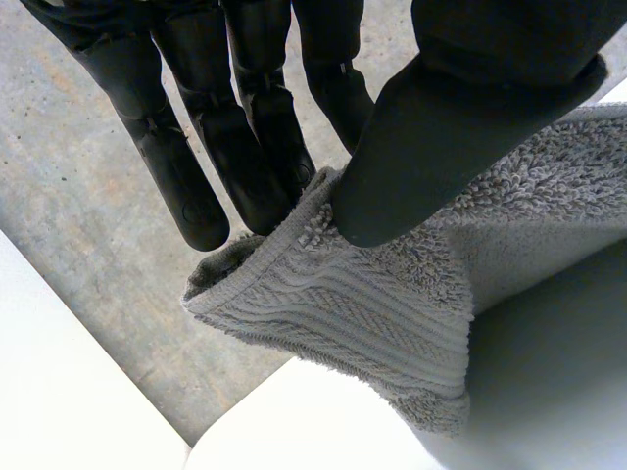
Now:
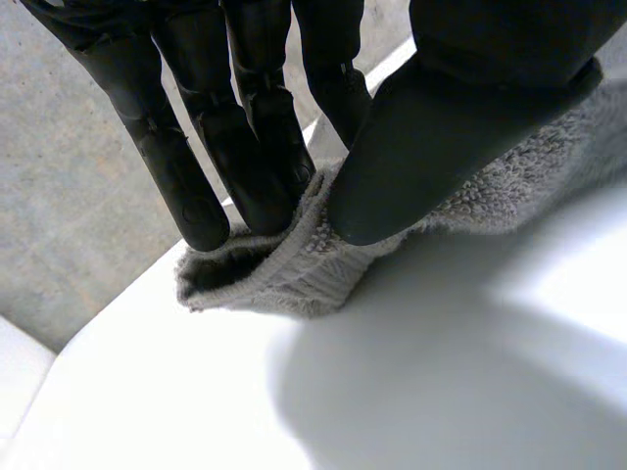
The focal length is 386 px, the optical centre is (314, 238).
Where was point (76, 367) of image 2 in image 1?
out of view
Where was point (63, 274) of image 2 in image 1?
[204, 371]
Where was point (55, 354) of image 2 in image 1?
[190, 447]
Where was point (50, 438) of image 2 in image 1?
out of view
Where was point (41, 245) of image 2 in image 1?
[191, 344]
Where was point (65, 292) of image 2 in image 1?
[203, 387]
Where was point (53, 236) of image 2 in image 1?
[200, 337]
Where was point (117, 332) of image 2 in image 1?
[247, 444]
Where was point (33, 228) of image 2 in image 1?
[187, 330]
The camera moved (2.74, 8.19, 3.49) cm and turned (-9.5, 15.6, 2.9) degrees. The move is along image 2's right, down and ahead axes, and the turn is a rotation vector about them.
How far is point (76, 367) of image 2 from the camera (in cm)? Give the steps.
Same point in image 1: out of view, so can't triangulate
Depth ≈ 46.0 cm
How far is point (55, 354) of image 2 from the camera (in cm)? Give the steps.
Same point in image 1: (190, 447)
Lens distortion: small
With the camera's turn undone = (190, 447) rotated by (9.5, -15.6, -2.9) degrees = (86, 400)
Disparity in y = 400 - 354 = 46 px
Pixels from centre = 400 - 238 = 162 px
Depth = (focal length · move down - pixels from centre · move ahead) / disparity = (386 · 8.19 - 162 · 3.49) / 46 = (3161.34 - 565.38) / 46 = 2595.96 / 46 = 56.4 cm
